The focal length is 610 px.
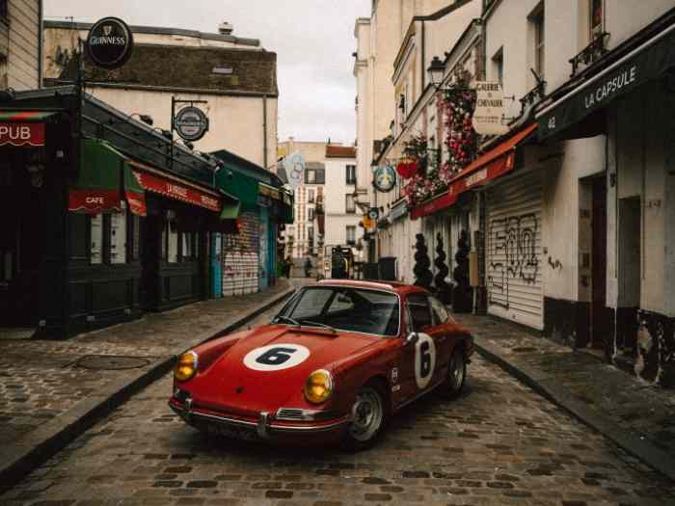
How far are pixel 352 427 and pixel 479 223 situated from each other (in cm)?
1153

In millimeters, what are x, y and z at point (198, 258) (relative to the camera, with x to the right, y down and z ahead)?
(-4068, 169, 17766)

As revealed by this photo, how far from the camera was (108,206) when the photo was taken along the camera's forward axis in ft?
30.6

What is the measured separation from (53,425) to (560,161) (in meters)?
8.69

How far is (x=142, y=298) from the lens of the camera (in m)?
13.7

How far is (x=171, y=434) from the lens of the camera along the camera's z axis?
5.16 m

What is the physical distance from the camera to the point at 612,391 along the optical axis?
6742 mm

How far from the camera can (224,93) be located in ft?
95.6

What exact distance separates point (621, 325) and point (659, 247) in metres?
1.32

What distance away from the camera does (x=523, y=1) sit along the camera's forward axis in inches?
487

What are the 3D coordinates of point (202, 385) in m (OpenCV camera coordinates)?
(-1.04, 1.01, 4.67)

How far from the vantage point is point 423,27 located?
2433 centimetres

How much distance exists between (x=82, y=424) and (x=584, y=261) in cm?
759

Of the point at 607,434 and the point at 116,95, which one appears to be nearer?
the point at 607,434

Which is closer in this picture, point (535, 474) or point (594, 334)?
point (535, 474)

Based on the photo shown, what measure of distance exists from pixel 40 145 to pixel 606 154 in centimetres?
760

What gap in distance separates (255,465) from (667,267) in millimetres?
5088

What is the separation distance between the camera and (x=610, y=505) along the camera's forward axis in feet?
12.8

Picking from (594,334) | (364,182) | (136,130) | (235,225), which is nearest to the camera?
(594,334)

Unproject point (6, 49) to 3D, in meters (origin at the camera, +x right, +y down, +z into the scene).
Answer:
(-7.40, -4.54, 13.59)

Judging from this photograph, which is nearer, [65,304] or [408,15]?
[65,304]

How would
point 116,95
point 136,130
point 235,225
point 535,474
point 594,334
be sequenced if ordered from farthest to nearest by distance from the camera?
point 116,95, point 235,225, point 136,130, point 594,334, point 535,474

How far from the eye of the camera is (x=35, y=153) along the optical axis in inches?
364
